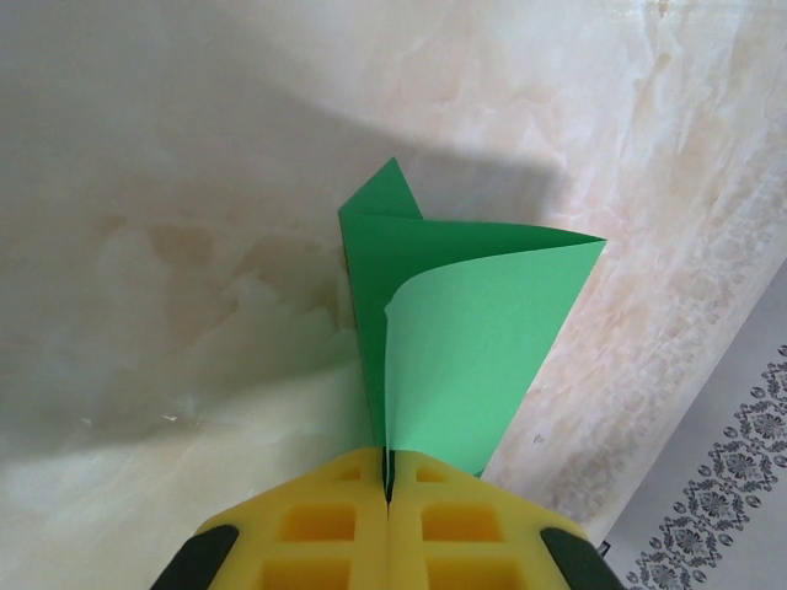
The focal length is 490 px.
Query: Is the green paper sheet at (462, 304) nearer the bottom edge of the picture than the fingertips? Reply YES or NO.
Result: NO.
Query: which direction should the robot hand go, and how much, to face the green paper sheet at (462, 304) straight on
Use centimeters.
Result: You'd go 1.7 centimetres to the right and 2.3 centimetres up.
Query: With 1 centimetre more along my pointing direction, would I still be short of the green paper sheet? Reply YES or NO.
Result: YES
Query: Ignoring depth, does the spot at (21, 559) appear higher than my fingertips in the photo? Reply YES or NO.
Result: NO.
